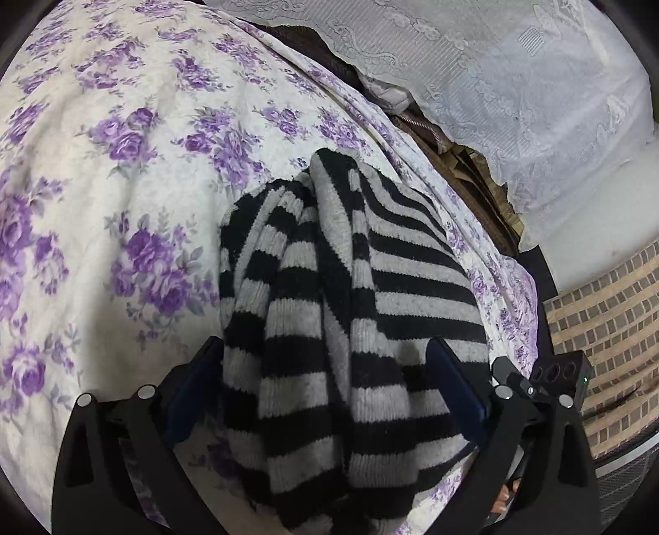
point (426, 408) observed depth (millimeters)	105
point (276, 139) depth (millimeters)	193
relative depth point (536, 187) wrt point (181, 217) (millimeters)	389
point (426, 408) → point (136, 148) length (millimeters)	202
